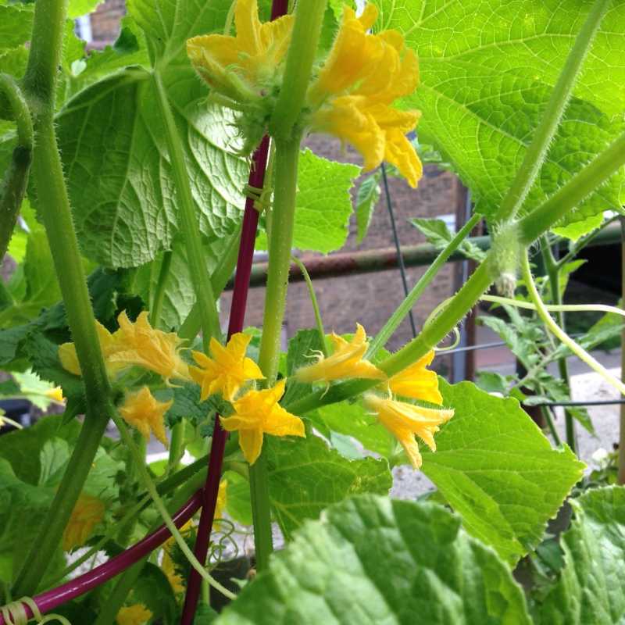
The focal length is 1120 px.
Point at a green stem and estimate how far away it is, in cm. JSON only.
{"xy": [274, 323], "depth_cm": 59.5}
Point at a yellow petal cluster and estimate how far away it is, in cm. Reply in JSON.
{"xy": [369, 94], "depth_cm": 56.6}
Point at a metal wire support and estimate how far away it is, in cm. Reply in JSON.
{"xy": [397, 245], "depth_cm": 116.0}
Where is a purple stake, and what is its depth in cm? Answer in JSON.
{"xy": [232, 328], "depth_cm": 62.2}
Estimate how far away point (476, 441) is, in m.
0.73
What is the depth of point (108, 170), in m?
0.78
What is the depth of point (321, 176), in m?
0.95
